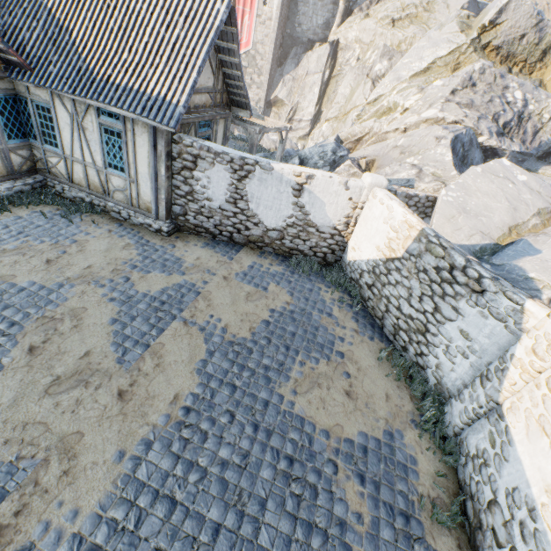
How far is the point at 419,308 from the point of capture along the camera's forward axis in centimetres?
685

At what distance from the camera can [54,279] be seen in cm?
681

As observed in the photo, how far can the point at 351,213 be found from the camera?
8.81 metres

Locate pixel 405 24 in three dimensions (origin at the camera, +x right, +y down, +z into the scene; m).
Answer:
(12.79, -24.70, 27.39)

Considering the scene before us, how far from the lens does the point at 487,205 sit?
26.9ft

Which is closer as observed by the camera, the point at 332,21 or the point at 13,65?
the point at 13,65

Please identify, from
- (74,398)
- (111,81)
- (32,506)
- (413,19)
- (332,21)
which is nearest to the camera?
(32,506)

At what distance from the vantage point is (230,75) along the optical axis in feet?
30.9

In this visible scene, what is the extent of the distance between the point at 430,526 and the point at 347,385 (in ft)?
8.23

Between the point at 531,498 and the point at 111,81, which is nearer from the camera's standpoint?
the point at 531,498

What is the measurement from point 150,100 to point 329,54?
3384 cm

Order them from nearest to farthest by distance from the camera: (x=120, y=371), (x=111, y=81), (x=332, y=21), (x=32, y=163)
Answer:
(x=120, y=371)
(x=111, y=81)
(x=32, y=163)
(x=332, y=21)

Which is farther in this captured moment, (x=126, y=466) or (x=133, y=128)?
(x=133, y=128)

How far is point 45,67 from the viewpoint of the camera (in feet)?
24.6

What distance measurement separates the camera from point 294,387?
19.5 feet

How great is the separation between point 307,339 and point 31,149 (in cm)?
1084

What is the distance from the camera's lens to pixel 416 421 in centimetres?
595

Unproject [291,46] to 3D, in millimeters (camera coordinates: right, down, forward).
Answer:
(2007, -28820, 35069)

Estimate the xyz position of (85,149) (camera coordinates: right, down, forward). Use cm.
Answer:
(-585, -388, 865)

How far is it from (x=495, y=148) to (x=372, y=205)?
1131 cm

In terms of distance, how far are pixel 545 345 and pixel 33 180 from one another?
45.5ft

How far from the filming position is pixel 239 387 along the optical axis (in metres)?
5.66

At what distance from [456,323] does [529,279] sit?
1564mm
